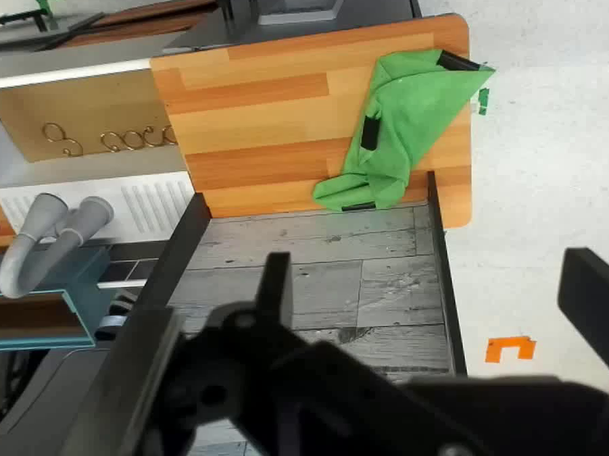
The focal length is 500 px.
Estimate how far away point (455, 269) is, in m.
1.438
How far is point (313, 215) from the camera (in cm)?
72.4
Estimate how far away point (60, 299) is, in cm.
86.3
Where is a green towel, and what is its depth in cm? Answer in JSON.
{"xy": [418, 95], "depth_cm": 60.6}
